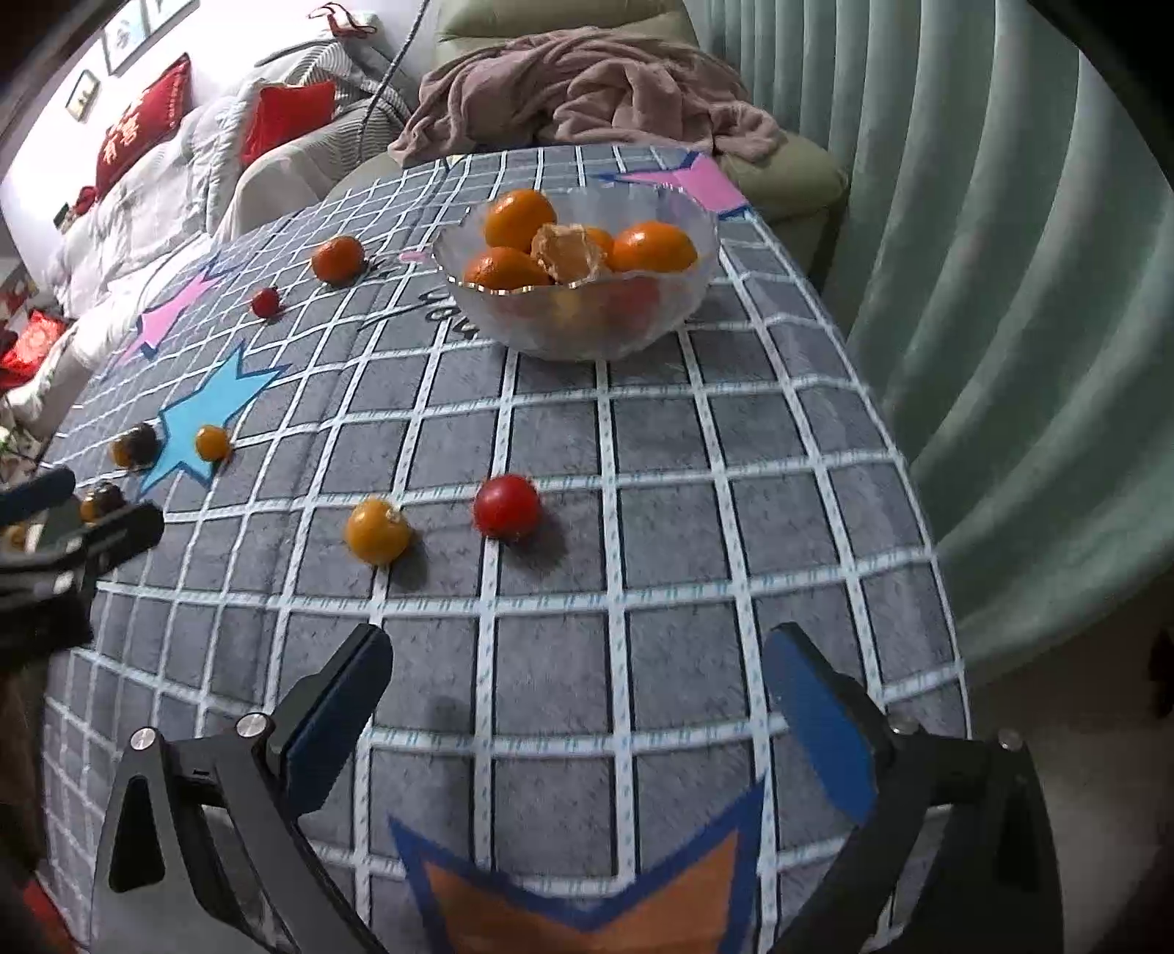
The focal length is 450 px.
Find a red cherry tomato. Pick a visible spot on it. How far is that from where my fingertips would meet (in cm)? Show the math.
Where the fingertips would meet: pixel (579, 626), depth ≈ 12.9 cm
Red cherry tomato: pixel (507, 508), depth ≈ 13.5 cm
Ahead = object depth - fingertip depth = 13.5 - 12.9 = 0.6 cm
Right of the fingertips ≈ -2.2 cm
Down from the fingertips ≈ -3.5 cm
Distance = √(ahead² + right² + down²) = √(0.6² + (-2.2)² + (-3.5)²) = 4.2 cm
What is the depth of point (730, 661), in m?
0.121
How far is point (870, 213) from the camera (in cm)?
52.0
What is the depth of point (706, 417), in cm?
16.9
